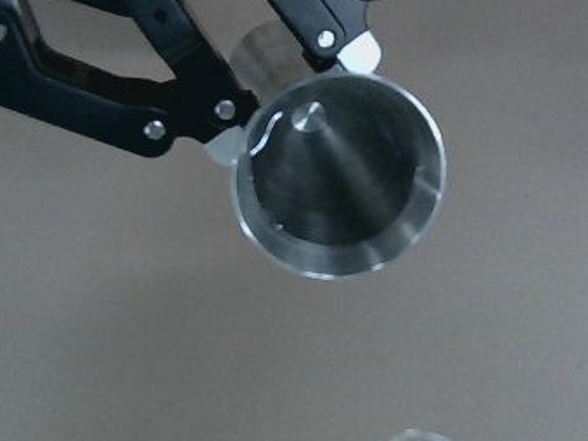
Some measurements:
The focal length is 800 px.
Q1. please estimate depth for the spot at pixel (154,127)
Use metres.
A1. Somewhere near 0.22m.

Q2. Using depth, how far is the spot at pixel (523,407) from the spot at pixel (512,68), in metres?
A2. Around 0.17m, point to point.

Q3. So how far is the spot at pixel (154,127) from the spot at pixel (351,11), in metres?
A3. Around 0.06m.

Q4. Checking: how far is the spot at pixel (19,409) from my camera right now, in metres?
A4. 0.39m, roughly.

